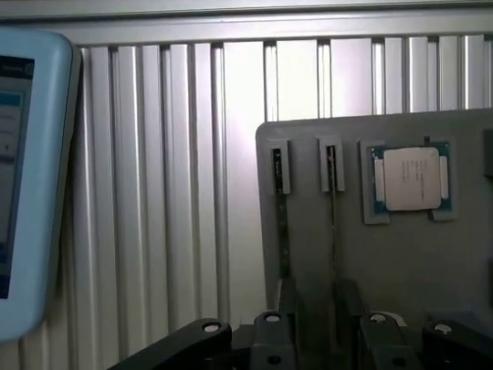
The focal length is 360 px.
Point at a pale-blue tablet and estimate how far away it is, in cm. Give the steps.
Pixel: (39, 63)
Opposite edges: (39, 32), (39, 323)
Size in the image = 323 − 32 = 291 px
Actual size ≈ 19.8 cm
Distance = focal length × actual size / size in the image = 360 × 19.8 / 291 = 24.5 cm
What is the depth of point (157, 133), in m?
0.270
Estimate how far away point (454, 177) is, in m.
0.244
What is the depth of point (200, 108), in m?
0.268
